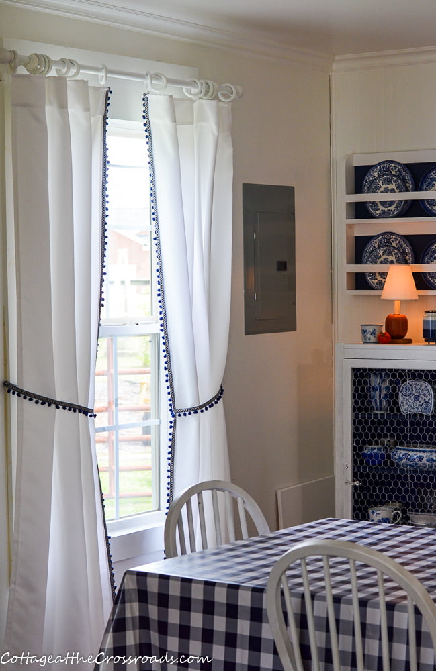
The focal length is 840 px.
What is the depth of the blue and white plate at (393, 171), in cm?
396.1
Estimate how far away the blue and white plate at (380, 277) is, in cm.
399.8
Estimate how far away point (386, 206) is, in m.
3.957
